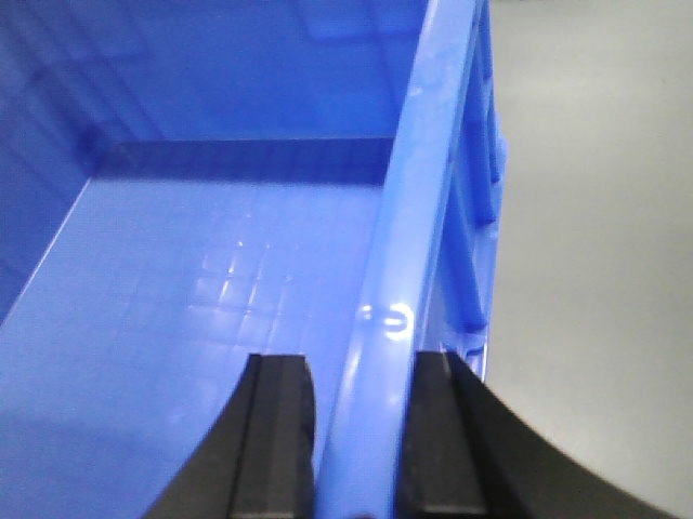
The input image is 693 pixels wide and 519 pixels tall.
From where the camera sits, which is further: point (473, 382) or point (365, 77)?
point (365, 77)

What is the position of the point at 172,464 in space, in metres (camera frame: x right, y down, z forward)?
(-0.091, 0.117, 0.283)

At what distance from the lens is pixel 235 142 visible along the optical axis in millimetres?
396

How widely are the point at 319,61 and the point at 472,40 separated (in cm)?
15.8

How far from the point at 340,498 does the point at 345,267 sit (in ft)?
0.73

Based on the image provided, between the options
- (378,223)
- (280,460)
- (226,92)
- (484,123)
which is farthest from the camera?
(226,92)

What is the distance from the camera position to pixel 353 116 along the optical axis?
34.8cm

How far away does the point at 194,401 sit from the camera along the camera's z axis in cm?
29.7

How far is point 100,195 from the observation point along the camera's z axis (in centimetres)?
40.3

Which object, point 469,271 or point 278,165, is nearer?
point 469,271

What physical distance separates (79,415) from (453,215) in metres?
0.25

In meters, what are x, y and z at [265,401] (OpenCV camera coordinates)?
(-0.014, 0.028, 0.094)

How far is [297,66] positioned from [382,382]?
9.71 inches

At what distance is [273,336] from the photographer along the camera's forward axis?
12.08 inches

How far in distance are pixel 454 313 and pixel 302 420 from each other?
225 mm

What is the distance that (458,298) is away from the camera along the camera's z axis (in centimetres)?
30.7

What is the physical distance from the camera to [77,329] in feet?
1.12

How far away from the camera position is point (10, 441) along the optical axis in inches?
12.03

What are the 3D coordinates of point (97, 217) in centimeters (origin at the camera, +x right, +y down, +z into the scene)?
(-18.0, -1.9, 39.0)

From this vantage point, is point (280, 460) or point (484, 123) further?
point (484, 123)

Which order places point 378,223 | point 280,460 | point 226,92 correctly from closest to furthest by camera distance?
point 280,460, point 378,223, point 226,92

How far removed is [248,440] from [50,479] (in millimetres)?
267

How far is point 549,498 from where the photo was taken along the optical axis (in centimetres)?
6.4
